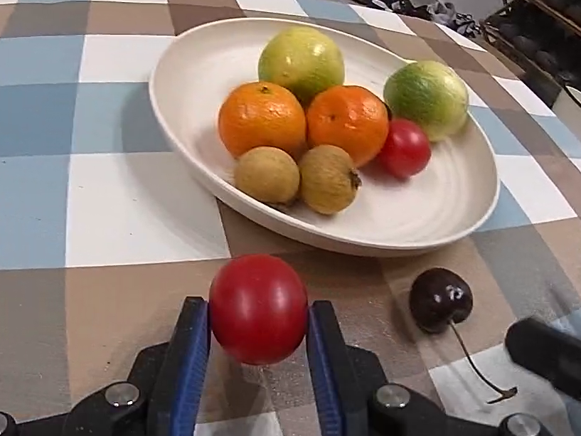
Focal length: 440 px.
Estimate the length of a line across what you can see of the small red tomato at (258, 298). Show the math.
Actual size ~ 3.4 cm
Endpoints: (258, 254), (258, 365)
Apparent size = 365 - 254 = 111 px
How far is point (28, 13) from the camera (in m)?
0.326
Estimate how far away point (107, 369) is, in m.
0.148
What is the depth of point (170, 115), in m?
0.236
